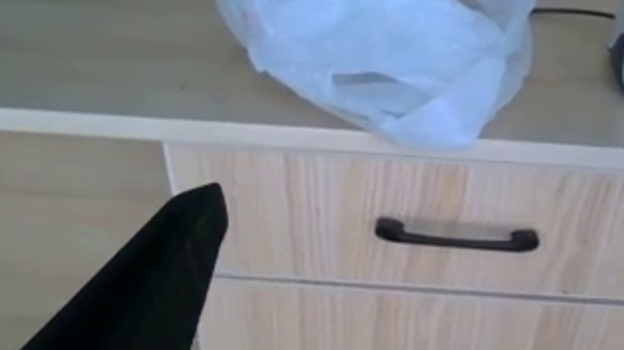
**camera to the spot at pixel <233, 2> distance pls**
~45.6 cm

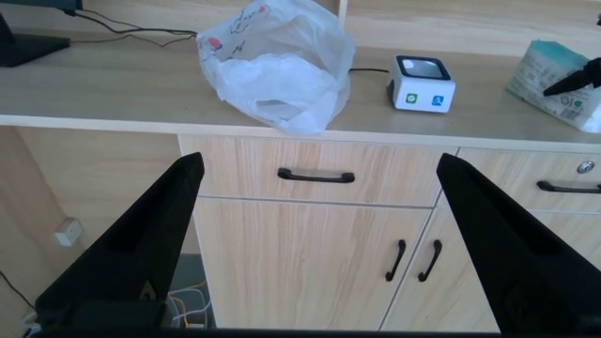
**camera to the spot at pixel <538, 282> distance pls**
~7.7 cm

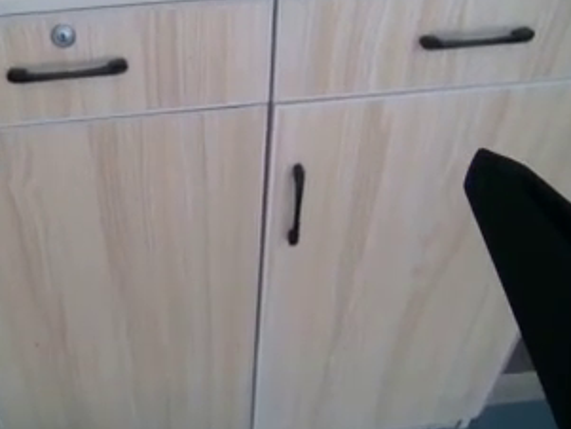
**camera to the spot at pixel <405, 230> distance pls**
~96.0 cm

